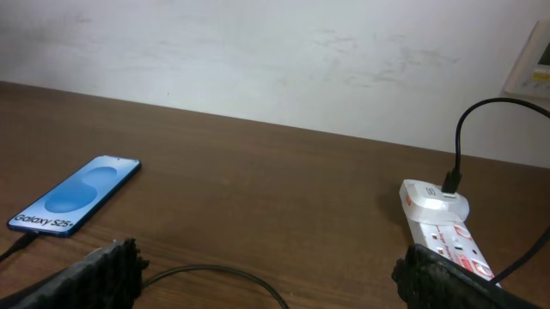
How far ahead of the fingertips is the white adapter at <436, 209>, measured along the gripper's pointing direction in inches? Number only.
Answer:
8.0
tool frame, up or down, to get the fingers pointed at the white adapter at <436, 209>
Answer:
down
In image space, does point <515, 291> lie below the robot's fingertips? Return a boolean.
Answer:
True
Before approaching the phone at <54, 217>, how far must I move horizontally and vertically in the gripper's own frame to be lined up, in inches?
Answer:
left by 9.8 and down by 5.0
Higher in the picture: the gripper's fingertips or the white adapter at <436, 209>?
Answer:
The white adapter at <436, 209>
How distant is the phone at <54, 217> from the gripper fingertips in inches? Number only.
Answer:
13.2
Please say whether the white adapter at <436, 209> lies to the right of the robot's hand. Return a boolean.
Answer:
True
